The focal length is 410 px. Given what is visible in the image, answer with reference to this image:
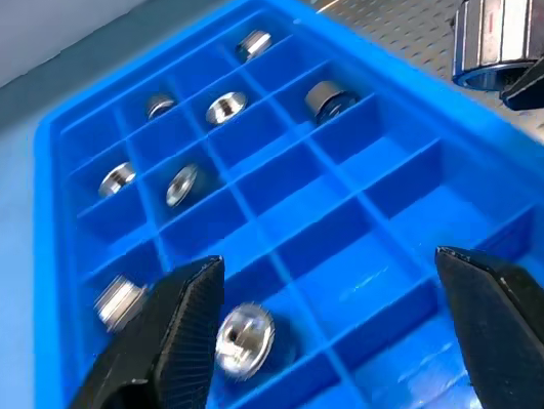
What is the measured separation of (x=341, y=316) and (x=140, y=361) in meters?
0.145

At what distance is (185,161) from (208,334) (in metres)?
0.193

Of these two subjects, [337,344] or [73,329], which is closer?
[337,344]

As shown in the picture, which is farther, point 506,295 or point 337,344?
point 337,344

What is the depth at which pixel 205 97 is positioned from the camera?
30.0 centimetres

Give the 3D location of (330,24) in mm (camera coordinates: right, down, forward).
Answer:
(40, -123, 274)

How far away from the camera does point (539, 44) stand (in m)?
0.101

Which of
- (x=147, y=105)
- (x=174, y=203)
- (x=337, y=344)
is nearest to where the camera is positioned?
(x=337, y=344)

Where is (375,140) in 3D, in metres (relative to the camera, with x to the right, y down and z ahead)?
(0.065, -0.040, 0.251)

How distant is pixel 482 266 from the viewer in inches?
3.15

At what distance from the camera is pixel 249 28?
334 mm

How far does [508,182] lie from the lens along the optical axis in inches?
6.47

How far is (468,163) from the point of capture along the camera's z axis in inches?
7.27

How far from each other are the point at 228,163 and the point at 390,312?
0.516 feet

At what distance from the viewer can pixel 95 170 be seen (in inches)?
11.82

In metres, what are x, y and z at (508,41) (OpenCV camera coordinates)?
(0.063, -0.043, 0.104)

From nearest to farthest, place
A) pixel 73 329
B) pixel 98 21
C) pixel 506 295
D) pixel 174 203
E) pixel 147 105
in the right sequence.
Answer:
pixel 506 295 < pixel 73 329 < pixel 174 203 < pixel 147 105 < pixel 98 21

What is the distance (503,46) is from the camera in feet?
0.342

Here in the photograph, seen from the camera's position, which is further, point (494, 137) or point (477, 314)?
point (494, 137)

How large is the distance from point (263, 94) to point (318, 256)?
12.8 centimetres

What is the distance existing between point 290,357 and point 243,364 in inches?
0.89

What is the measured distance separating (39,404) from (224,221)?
12.4 centimetres

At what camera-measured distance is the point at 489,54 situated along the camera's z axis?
10.6 cm
